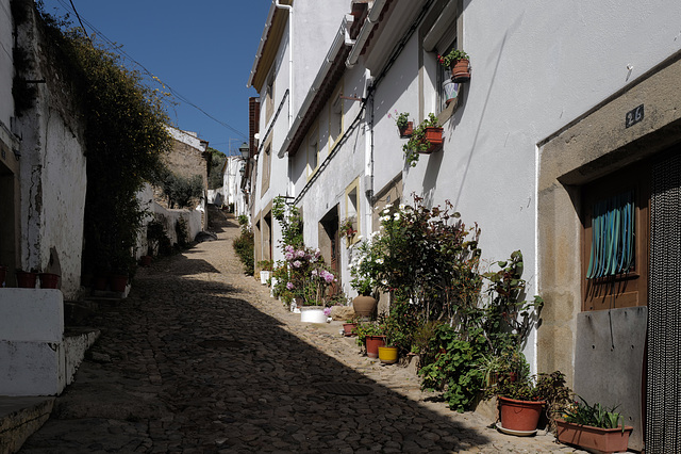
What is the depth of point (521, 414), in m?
4.80
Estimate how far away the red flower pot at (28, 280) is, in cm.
594.1
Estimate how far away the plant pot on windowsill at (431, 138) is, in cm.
732.8
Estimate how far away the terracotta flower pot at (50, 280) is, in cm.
625.4
